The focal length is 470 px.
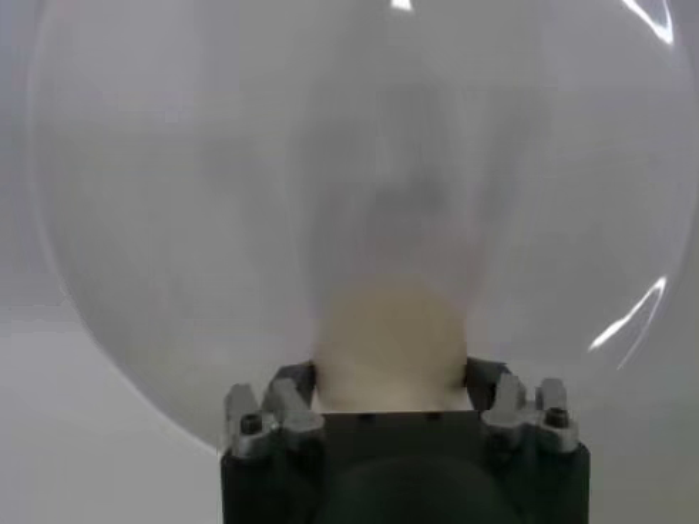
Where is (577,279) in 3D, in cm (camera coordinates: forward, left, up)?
(25.6, -12.8, -1.0)

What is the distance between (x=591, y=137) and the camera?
0.250m

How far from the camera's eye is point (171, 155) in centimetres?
22.7

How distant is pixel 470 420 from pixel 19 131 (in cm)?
23.4

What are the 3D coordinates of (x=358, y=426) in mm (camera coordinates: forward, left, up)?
(160, -3, -56)

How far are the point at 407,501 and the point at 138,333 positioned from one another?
0.509 feet

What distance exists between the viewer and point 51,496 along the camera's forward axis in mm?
234

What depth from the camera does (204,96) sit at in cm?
22.8

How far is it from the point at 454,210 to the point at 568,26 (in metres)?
0.113

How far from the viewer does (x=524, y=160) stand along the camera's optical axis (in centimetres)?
25.0

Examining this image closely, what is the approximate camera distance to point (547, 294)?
25.5cm

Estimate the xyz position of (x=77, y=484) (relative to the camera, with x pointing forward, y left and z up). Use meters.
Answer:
(0.235, 0.133, -0.109)

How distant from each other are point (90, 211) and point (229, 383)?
0.103 meters

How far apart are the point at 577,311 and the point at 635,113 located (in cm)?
11.2

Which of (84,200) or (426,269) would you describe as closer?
(84,200)

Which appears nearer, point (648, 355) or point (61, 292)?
point (61, 292)

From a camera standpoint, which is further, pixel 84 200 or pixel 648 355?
pixel 648 355

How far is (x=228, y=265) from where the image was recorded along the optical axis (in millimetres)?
235

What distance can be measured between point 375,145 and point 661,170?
0.515 ft

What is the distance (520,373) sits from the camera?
10.08 inches

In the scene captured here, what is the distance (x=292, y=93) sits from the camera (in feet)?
0.767
